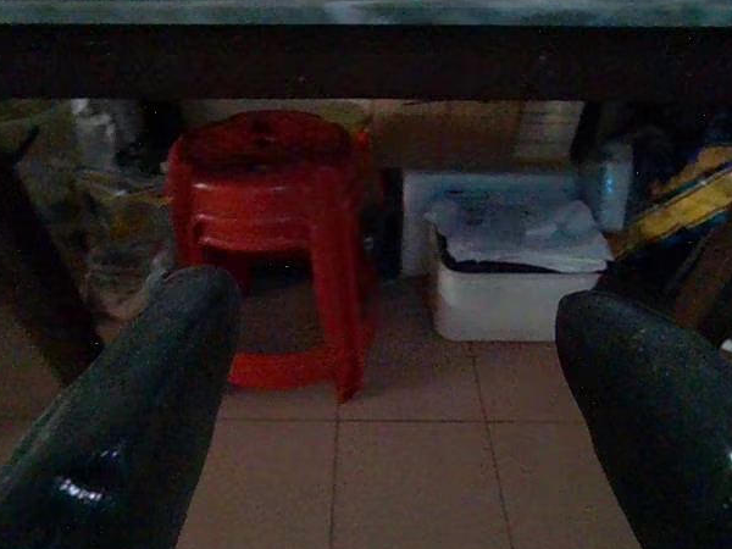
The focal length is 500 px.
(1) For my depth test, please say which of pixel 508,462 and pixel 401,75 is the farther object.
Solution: pixel 508,462
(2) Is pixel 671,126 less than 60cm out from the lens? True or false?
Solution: False
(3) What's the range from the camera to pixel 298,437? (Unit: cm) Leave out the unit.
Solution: 89.3
